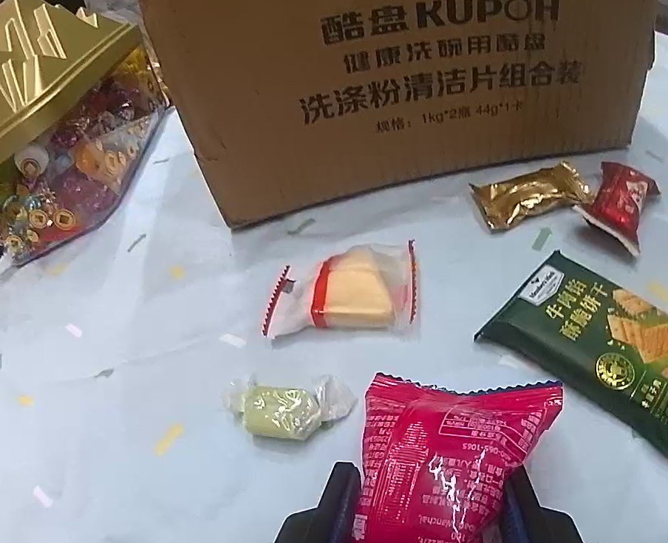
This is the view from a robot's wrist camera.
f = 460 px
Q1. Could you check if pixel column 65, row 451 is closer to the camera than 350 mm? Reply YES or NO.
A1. YES.

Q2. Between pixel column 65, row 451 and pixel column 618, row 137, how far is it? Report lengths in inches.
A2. It's about 12.9 in.

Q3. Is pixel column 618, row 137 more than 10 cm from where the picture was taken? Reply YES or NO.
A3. YES.

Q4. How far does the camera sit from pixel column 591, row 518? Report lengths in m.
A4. The depth is 0.103 m.

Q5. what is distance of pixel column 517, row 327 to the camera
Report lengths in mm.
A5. 145 mm.

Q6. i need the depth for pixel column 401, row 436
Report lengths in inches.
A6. Looks like 4.0 in.

